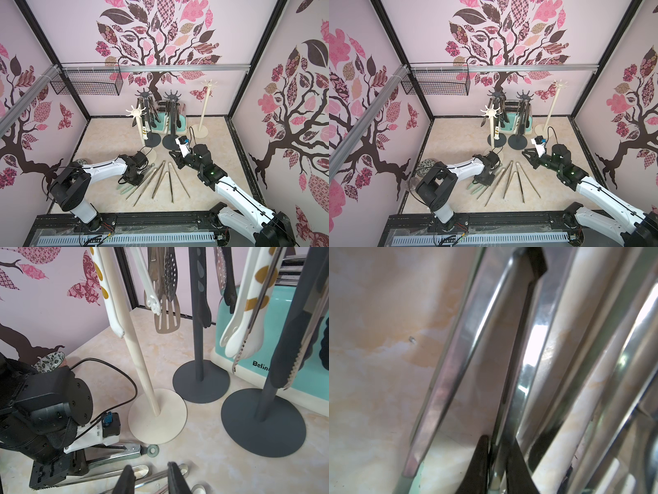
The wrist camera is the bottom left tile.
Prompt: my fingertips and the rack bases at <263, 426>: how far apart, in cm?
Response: Something like 30.7 centimetres.

